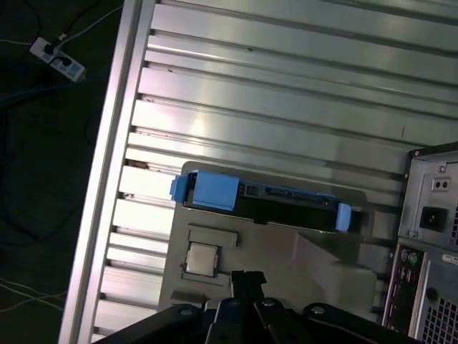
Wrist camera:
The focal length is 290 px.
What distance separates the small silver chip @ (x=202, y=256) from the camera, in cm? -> Along the camera's viewing axis, the small silver chip @ (x=202, y=256) is 31.6 cm out.
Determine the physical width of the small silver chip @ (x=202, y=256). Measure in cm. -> The small silver chip @ (x=202, y=256) measures 3.3 cm across.
